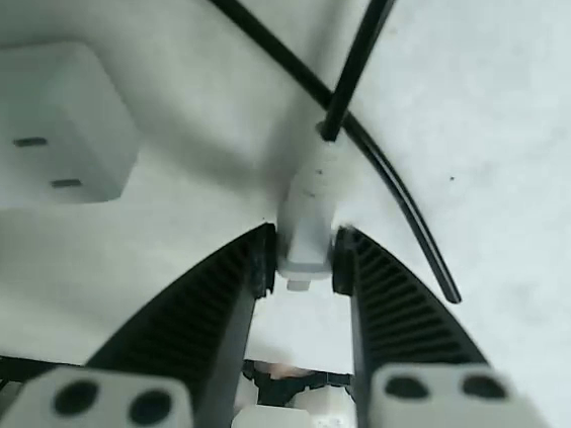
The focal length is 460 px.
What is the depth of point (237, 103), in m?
0.101
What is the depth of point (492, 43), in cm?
8.7
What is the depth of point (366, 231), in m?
0.134
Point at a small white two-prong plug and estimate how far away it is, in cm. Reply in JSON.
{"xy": [307, 217], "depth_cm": 11.5}
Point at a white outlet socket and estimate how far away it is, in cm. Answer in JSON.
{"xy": [46, 123], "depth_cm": 8.1}
